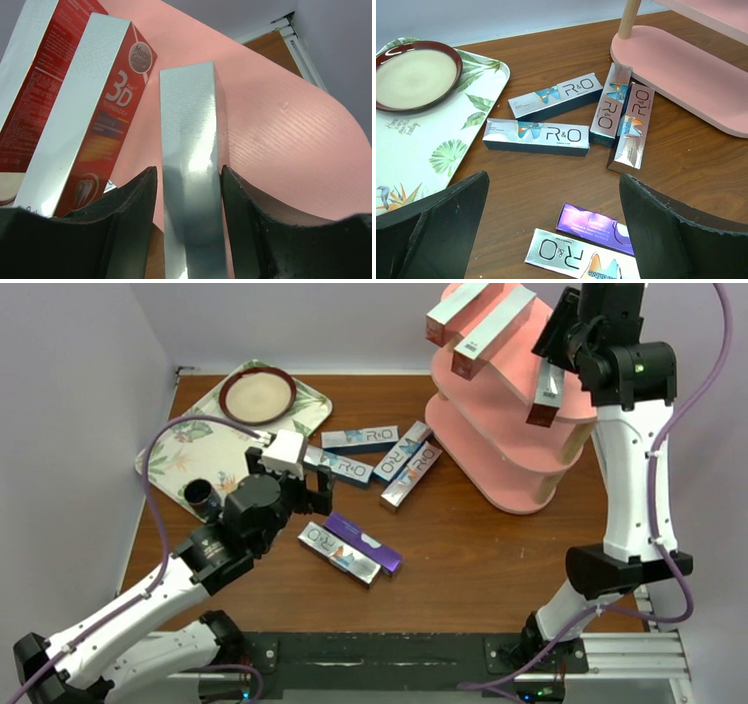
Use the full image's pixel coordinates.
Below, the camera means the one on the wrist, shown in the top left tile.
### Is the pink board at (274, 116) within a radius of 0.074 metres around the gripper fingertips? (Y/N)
N.

